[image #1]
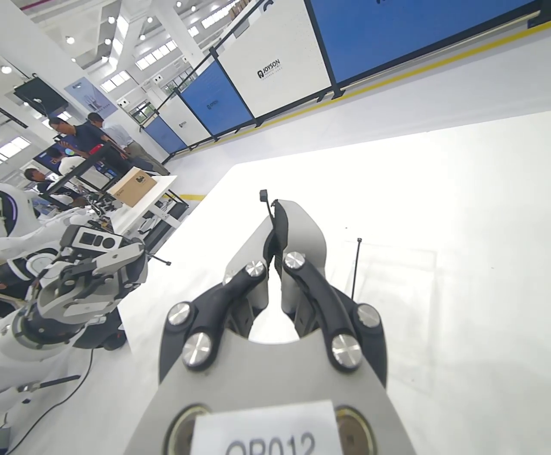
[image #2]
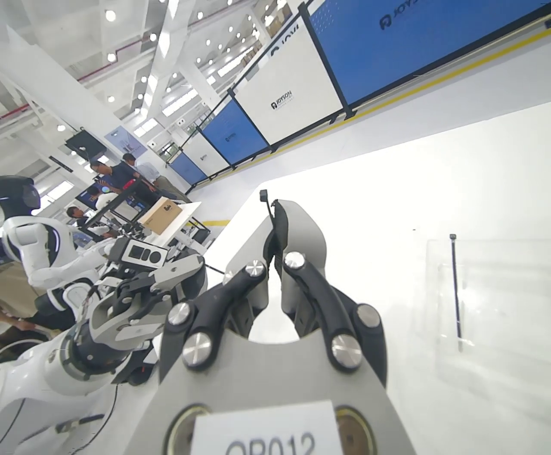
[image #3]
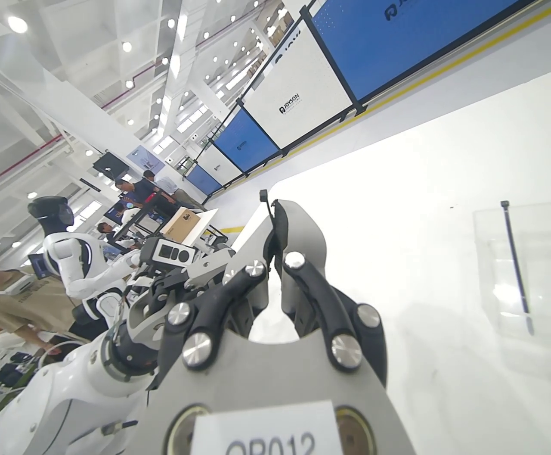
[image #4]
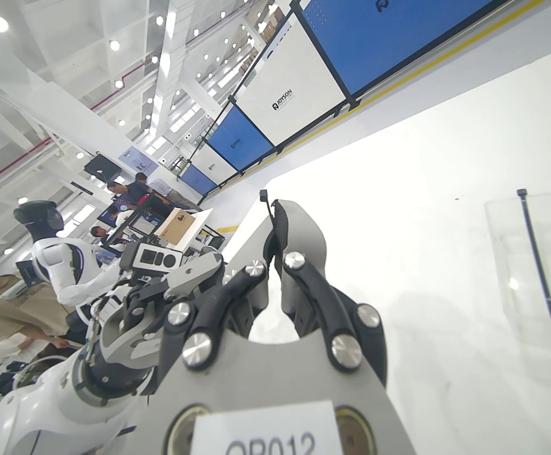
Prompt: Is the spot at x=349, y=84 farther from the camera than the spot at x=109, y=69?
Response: no

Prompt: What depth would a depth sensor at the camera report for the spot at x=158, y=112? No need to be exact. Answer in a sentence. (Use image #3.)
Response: The range from the camera to the spot at x=158, y=112 is 5.0 meters.

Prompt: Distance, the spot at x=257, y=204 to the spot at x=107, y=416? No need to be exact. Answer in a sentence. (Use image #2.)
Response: The spot at x=107, y=416 lies at a distance from the spot at x=257, y=204 of about 2.3 meters.

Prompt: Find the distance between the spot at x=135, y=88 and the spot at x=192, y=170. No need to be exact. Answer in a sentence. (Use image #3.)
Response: distance from the spot at x=135, y=88 to the spot at x=192, y=170 is roughly 2.2 meters

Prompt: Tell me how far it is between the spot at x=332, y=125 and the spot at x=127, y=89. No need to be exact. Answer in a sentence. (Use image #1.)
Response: Between the spot at x=332, y=125 and the spot at x=127, y=89, the distance is 5.0 meters.

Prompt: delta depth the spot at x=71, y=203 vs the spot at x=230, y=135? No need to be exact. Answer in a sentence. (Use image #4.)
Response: The depth of the spot at x=71, y=203 minus the depth of the spot at x=230, y=135 comes out to 0.9 meters.

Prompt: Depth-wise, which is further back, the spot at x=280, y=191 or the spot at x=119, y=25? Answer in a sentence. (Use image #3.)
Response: Of the pair the spot at x=280, y=191 and the spot at x=119, y=25, the one farther out is the spot at x=119, y=25.

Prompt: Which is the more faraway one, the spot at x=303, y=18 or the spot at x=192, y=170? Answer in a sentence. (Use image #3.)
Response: Comparing the spot at x=192, y=170 and the spot at x=303, y=18, the more distant object is the spot at x=192, y=170.

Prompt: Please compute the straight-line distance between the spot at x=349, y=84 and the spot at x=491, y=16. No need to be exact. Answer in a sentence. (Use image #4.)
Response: From the spot at x=349, y=84 to the spot at x=491, y=16 it is 1.0 meters.

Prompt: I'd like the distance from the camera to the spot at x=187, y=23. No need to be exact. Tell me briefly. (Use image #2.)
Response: The depth of the spot at x=187, y=23 is 3.9 meters.

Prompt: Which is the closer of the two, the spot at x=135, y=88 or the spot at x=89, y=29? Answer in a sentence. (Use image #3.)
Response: Weighing the spot at x=135, y=88 against the spot at x=89, y=29 for camera distance, the nearer is the spot at x=89, y=29.

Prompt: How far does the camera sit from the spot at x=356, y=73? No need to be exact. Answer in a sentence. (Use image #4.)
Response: The distance between the lens and the spot at x=356, y=73 is 1.9 meters.

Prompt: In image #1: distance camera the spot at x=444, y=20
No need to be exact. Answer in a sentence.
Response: The distance from the camera to the spot at x=444, y=20 is 1.4 meters.

